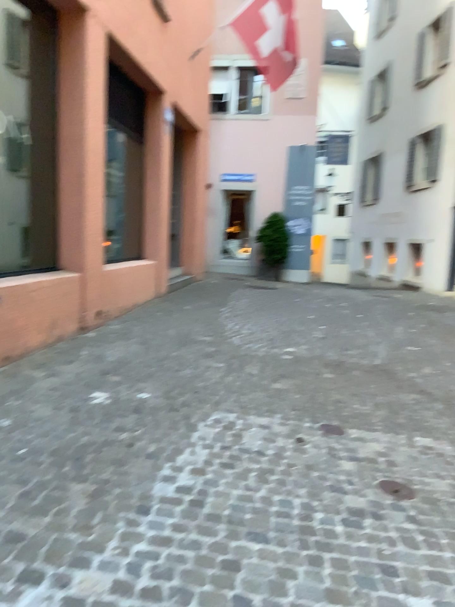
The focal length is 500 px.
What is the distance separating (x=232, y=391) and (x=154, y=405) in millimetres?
777

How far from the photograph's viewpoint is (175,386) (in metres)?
4.09

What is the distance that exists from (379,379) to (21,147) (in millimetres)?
4020

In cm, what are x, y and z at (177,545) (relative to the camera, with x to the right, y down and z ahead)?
(-20, 102, 207)

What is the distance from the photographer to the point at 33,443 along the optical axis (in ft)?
9.24

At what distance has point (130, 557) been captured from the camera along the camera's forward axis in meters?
1.96

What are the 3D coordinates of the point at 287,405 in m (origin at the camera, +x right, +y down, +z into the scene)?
(0.47, 0.85, 3.93)

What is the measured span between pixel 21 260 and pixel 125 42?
3.34 meters

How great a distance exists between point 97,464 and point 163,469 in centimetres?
35

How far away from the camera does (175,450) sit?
2930mm

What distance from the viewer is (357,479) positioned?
9.37 feet

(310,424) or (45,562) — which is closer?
(45,562)

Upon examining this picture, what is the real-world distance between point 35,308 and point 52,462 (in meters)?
2.28

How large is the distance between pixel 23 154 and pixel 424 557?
4.44 metres

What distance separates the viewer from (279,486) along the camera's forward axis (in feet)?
8.77

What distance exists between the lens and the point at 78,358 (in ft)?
14.9

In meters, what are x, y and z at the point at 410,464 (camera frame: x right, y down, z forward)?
(1.14, 1.04, 3.13)

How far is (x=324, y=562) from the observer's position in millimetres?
2080

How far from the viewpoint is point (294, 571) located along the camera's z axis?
200 centimetres
